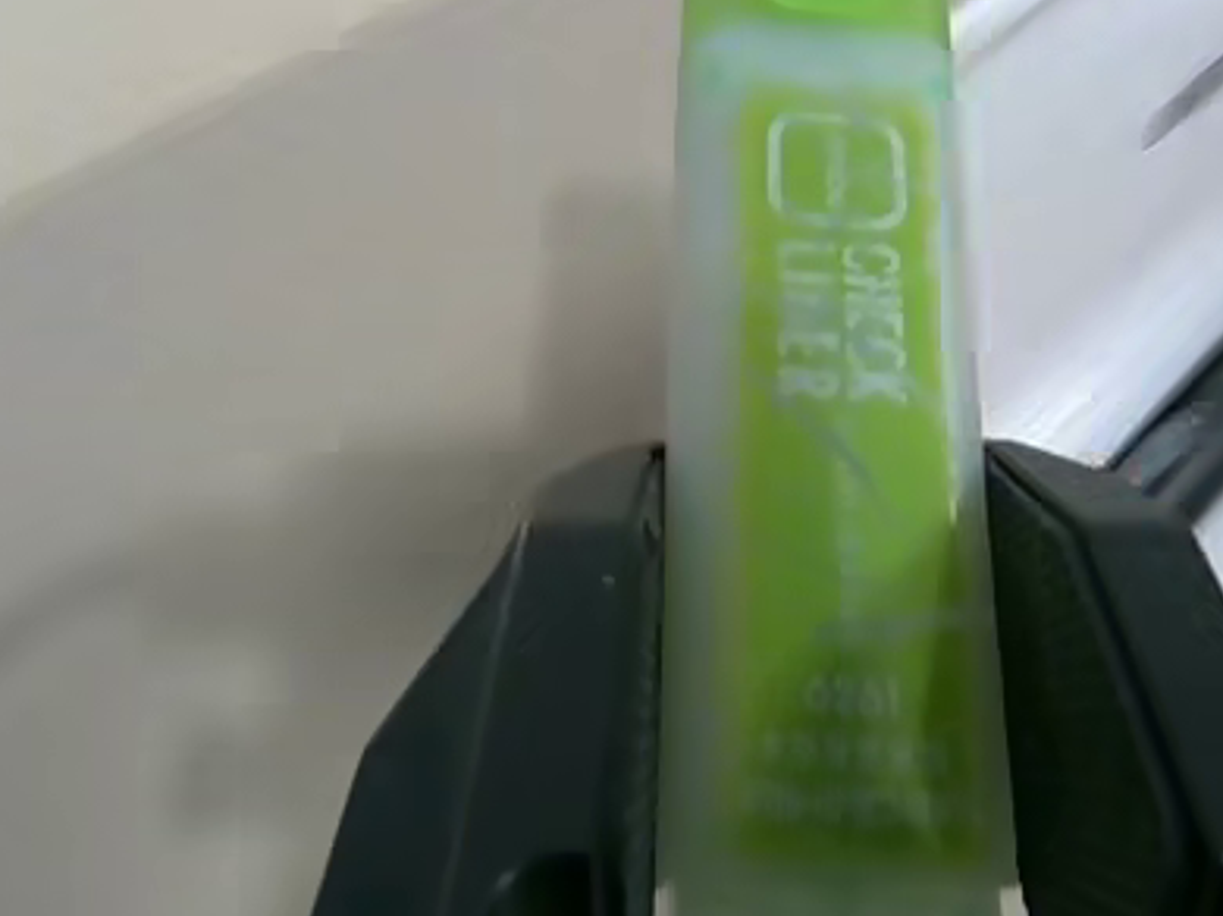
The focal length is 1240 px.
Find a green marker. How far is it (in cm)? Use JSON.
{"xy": [835, 729], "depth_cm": 8.3}
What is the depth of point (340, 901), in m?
0.061
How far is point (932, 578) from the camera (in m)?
0.086
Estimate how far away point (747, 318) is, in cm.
9.4
